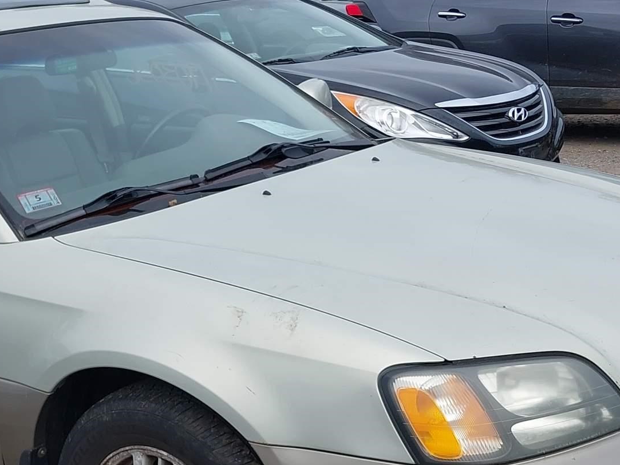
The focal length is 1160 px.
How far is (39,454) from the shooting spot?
305 centimetres

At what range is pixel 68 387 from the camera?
299 centimetres

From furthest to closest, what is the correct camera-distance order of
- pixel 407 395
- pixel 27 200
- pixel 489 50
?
pixel 489 50 → pixel 27 200 → pixel 407 395

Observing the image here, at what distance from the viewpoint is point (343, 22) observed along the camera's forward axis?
880cm

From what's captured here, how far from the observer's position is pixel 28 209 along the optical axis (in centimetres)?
319

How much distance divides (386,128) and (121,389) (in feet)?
14.6

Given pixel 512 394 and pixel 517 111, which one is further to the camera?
pixel 517 111

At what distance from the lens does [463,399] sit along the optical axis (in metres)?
2.48

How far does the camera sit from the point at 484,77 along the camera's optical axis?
7883mm

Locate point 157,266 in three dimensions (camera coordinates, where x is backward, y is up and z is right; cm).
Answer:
(-287, -8, -38)

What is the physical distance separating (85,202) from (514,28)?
7757 millimetres

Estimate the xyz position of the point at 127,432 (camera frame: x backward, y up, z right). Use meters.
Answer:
(-2.79, -0.49, -0.44)

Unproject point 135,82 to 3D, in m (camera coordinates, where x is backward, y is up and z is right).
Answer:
(-3.83, 0.49, -0.57)

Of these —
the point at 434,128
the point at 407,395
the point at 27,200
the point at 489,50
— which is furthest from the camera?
the point at 489,50

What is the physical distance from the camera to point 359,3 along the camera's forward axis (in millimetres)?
11245

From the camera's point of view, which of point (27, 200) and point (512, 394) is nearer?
point (512, 394)

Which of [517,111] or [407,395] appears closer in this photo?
[407,395]

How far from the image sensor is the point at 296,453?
8.31ft

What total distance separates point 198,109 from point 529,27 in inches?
277

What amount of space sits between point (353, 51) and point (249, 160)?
4.78 m

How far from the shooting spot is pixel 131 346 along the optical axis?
2.76 metres

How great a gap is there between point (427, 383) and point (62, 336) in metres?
0.97

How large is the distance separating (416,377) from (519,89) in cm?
557
